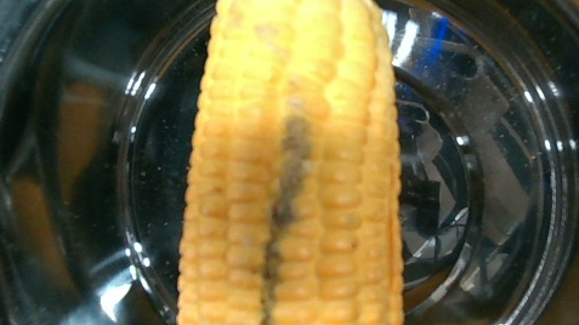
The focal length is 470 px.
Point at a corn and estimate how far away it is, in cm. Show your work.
Pixel: (291, 318)
Edges: (185, 221), (397, 221)
Size in pixels = 397 - 185 = 212 px
Real size ≈ 4.3 cm
Distance from the camera = focal length × real size / size in pixels = 470 × 4.3 / 212 = 9.5 cm
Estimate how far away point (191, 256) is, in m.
0.09
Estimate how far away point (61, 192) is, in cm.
18.2
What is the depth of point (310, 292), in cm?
8.8
